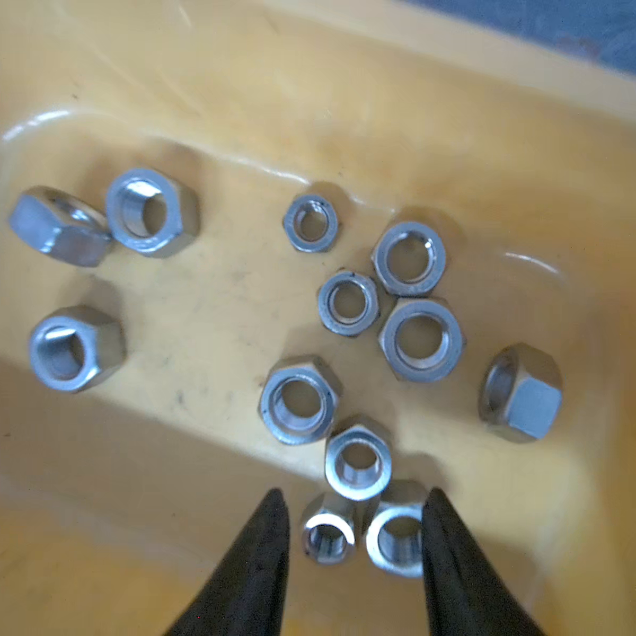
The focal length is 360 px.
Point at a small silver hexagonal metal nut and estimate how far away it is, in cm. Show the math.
Location: (325, 526)
Opposite edges: (300, 529), (356, 529)
Apparent span = 356 − 300 = 56 px
True span ≈ 1.8 cm
Depth = focal length × true span / apparent span = 360 × 1.8 / 56 = 11.6 cm
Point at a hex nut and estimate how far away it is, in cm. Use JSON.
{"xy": [53, 221], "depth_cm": 9.9}
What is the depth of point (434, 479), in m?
0.12
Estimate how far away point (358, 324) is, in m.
0.11
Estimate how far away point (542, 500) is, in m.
0.12
